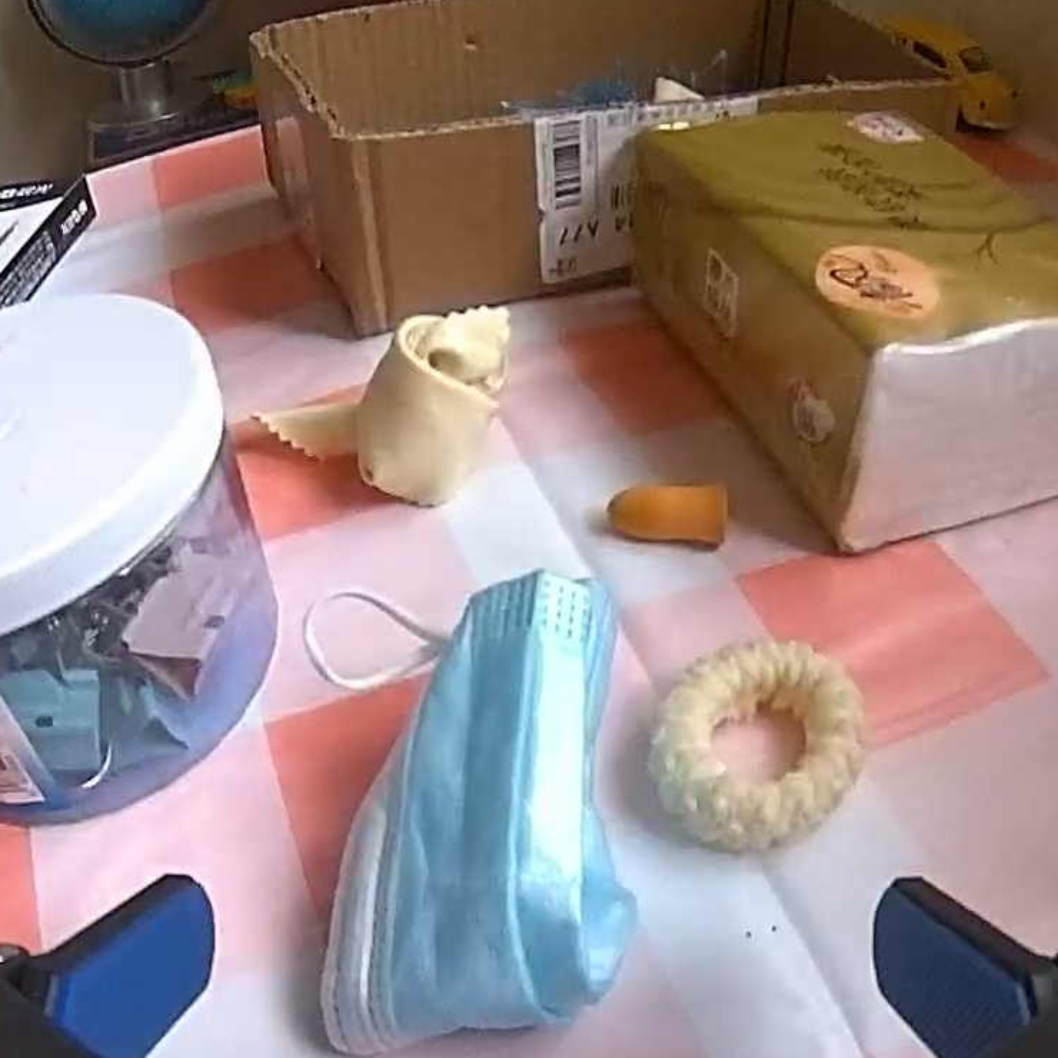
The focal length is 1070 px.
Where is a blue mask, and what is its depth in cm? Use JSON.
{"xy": [486, 821], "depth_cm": 16.6}
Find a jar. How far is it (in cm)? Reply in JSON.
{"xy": [29, 549], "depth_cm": 16.3}
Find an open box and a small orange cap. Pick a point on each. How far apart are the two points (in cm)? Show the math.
Open box: pixel (558, 135), depth ≈ 28.8 cm
Small orange cap: pixel (672, 516), depth ≈ 24.8 cm
Gap across the image ≈ 12.2 cm
Depth gap = 28.8 - 24.8 = 4.0 cm
Distance = √(gap across the image² + depth gap²) = √(12.2² + 4.0²) = 12.8 cm
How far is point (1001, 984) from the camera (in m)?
0.103
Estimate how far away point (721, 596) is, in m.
0.243
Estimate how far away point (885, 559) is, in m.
0.250
